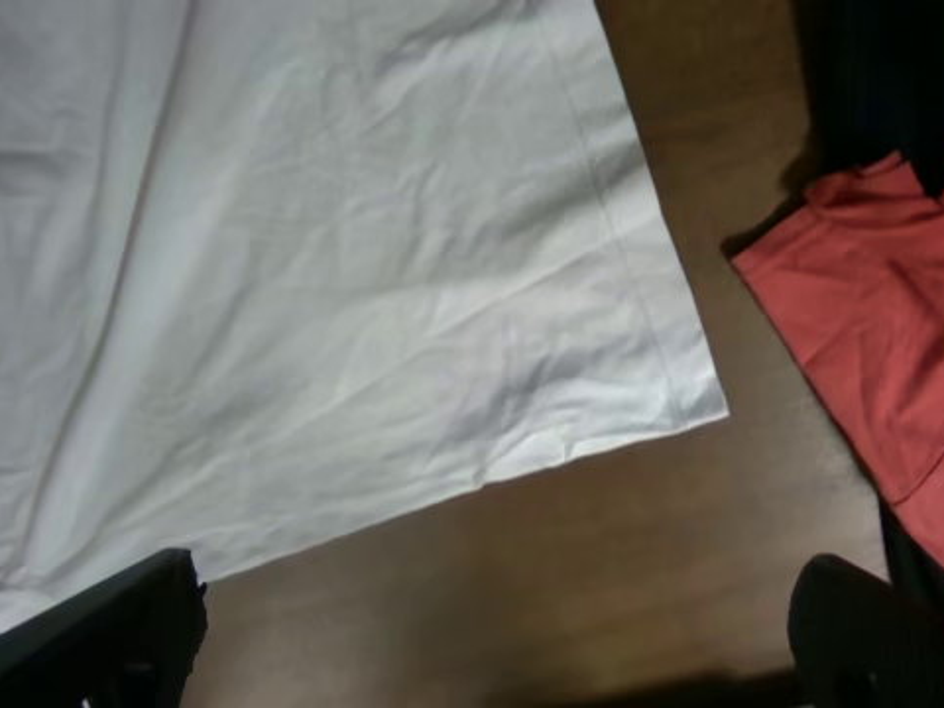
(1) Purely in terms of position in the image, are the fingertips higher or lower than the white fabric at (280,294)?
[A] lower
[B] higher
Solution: A
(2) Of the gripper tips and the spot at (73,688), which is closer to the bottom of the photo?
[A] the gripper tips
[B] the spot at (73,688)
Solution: B
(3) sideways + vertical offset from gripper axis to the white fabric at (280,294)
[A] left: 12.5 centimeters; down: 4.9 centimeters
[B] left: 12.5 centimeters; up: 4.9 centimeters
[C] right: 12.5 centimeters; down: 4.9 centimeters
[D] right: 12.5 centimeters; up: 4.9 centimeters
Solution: A
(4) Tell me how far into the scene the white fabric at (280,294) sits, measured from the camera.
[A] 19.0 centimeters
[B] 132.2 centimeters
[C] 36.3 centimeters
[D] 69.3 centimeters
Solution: C
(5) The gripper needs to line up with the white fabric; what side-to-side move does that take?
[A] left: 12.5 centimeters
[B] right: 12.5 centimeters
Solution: A
